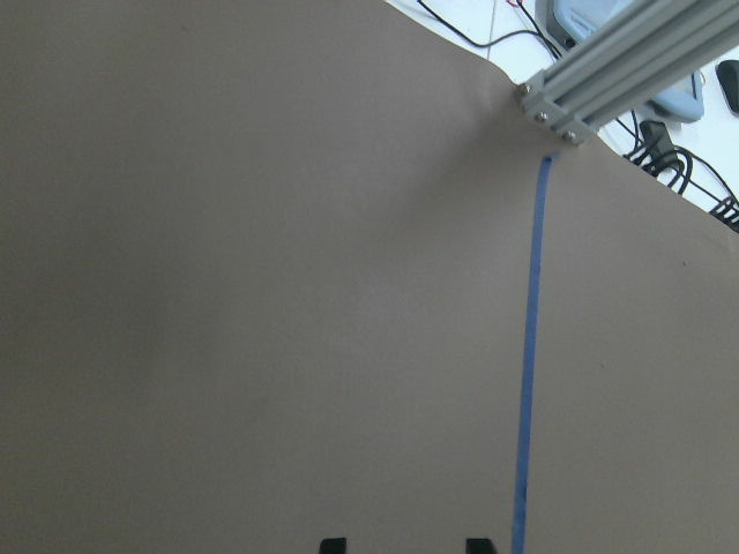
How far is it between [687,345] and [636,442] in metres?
0.126

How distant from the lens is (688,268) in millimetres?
511

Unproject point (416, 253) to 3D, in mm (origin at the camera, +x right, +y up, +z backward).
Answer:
(29, 17, -343)

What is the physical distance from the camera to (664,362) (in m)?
0.451

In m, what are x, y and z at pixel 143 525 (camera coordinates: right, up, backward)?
(-0.095, -0.103, -0.225)

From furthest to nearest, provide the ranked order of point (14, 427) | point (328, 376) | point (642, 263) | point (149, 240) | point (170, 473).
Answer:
point (642, 263)
point (328, 376)
point (149, 240)
point (170, 473)
point (14, 427)

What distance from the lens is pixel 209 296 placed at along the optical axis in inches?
10.48

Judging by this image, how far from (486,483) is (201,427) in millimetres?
174

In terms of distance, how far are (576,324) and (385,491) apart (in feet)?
0.673

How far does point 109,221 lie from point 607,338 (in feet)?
1.177

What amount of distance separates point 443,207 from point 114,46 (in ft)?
0.703

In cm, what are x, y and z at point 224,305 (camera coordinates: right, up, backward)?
(-7.3, -1.3, -26.9)

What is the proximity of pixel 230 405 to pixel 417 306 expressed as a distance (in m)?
0.129

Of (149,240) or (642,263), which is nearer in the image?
(149,240)

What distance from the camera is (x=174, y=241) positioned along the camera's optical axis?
0.868 feet

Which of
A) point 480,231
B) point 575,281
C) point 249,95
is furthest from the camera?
point 575,281

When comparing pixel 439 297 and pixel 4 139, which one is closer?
pixel 4 139

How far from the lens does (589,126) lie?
45.8 cm

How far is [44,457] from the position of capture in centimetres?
21.4

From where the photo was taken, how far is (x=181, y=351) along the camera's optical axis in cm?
25.2

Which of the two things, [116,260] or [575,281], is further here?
[575,281]

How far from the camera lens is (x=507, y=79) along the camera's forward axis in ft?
1.434

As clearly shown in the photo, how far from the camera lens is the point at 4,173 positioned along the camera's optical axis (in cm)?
23.4
